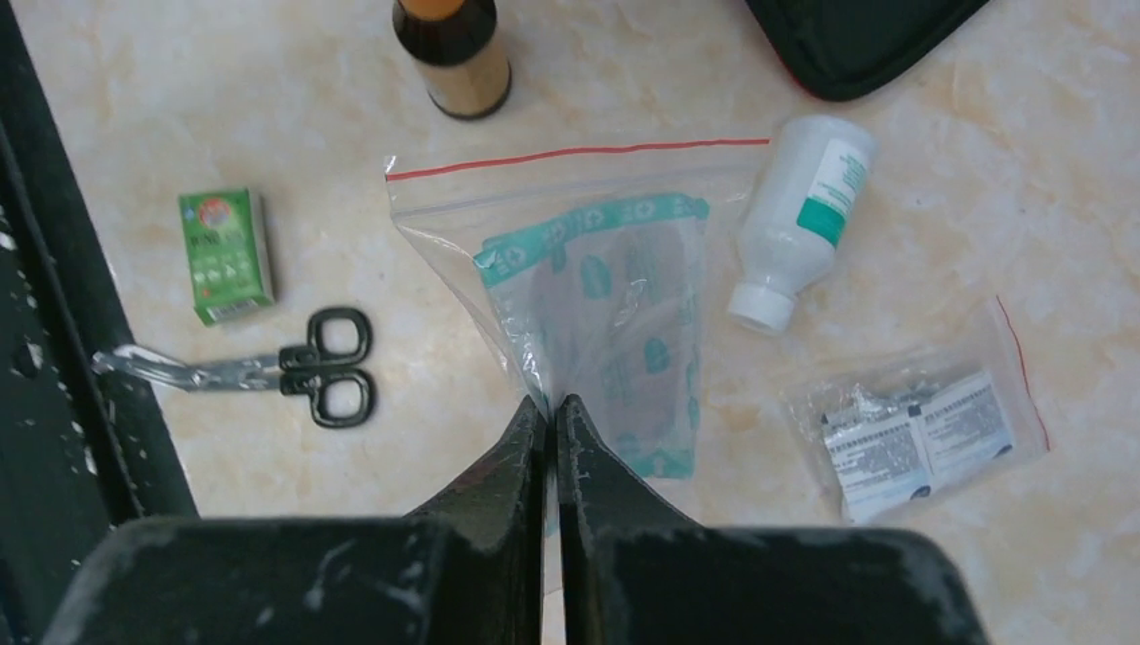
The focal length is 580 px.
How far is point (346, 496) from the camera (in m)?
0.297
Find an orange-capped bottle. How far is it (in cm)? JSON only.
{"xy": [445, 27], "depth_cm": 23.1}
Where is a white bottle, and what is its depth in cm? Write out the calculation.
Position in the image: (805, 195)
Opposite edges: (755, 328), (836, 118)
Size in the image = √((836 - 755)² + (328 - 118)²) = 225 px
Physical size ≈ 10.1 cm
Depth = focal length × physical size / size in the image = 580 × 10.1 / 225 = 26.0 cm
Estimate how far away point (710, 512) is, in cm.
29.5
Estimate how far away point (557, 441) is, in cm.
11.4
